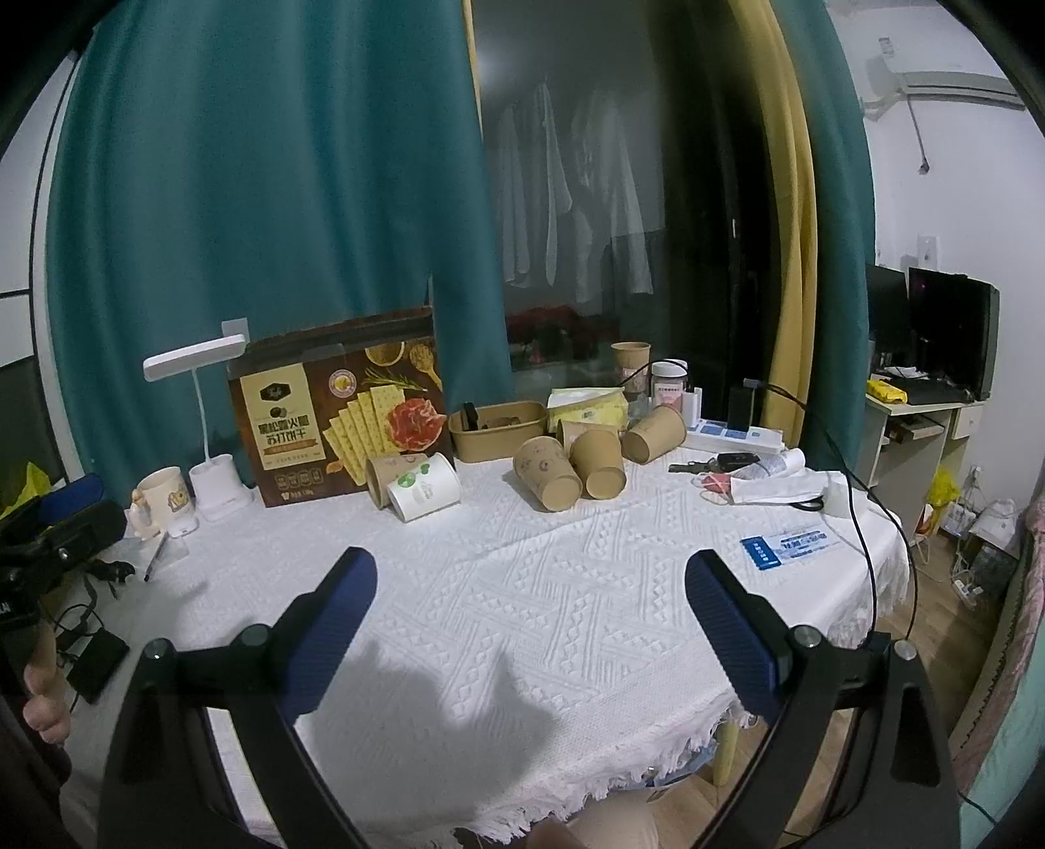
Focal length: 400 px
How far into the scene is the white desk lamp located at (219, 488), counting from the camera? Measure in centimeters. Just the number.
52.9
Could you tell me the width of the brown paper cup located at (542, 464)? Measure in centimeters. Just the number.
5.9
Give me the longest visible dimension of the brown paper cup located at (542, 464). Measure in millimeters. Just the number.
103
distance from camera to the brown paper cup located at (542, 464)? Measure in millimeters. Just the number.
501
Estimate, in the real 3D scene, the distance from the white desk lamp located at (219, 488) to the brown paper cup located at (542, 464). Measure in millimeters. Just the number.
550
